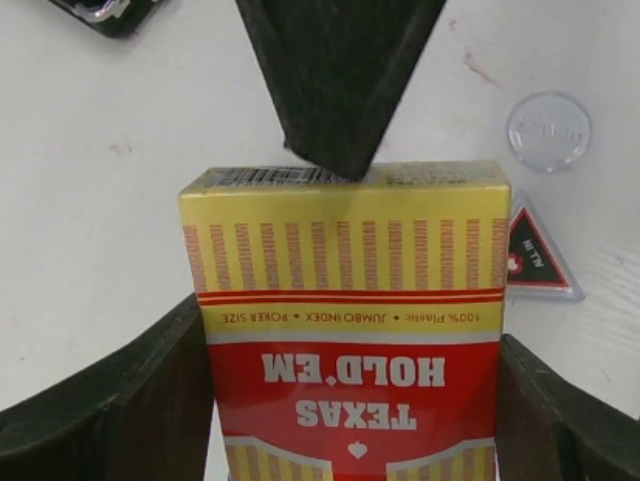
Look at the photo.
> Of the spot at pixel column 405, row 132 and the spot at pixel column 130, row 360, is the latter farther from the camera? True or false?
False.
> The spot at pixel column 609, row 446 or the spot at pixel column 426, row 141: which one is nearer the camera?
The spot at pixel column 609, row 446.
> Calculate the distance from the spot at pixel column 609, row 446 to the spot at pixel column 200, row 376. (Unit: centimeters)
8.1 cm.
